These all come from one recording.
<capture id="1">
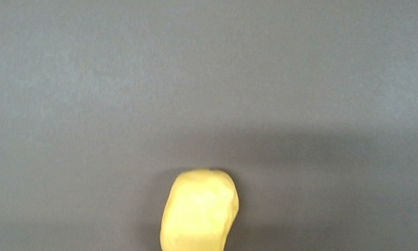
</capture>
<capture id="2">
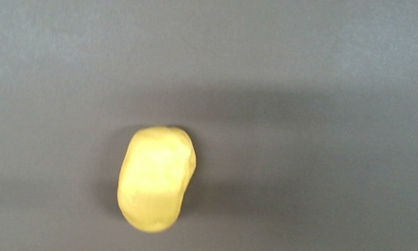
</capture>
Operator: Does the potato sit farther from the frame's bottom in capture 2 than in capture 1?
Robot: Yes.
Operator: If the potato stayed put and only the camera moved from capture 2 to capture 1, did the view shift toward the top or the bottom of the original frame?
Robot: The top.
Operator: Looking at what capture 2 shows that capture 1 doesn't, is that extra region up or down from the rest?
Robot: Down.
